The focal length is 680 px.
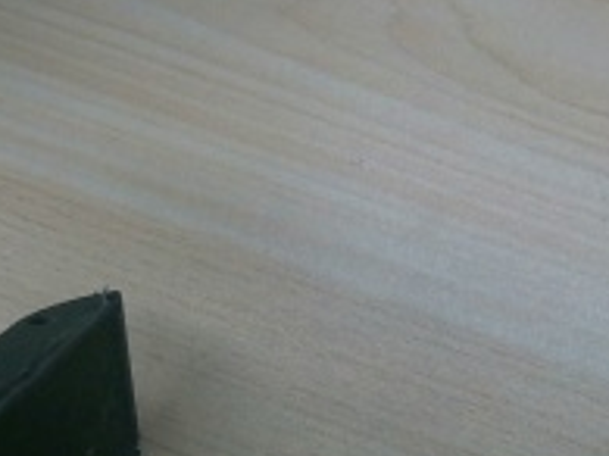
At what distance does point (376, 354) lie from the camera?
0.334 feet

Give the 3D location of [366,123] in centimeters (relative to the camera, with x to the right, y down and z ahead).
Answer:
(1.2, -1.9, 12.5)

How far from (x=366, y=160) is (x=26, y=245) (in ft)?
0.194

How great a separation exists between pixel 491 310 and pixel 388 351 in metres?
0.017

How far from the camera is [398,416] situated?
0.097 metres

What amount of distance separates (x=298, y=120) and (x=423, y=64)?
0.088ft

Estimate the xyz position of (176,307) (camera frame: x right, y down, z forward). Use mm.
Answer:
(-20, 13, 111)

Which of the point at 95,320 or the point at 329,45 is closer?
the point at 95,320

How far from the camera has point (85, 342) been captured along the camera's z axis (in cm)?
7.4

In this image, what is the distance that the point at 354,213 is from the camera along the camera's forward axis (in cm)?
11.5

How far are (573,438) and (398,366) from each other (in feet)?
0.090

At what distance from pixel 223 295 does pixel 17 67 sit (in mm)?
67

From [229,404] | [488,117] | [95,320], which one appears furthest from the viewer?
[488,117]

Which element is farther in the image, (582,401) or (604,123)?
(604,123)

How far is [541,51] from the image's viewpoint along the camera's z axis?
129 millimetres

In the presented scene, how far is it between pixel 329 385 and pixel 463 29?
0.250 feet

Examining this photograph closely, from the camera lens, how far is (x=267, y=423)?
0.099 meters

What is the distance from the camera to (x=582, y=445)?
0.297ft

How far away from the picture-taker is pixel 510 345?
100mm

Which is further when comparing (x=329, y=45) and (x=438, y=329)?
(x=329, y=45)

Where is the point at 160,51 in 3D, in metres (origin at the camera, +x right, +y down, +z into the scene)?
(-0.027, -0.034, 0.139)

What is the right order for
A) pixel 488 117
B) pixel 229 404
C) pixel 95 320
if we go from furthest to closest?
pixel 488 117 → pixel 229 404 → pixel 95 320

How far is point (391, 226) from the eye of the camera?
113 mm
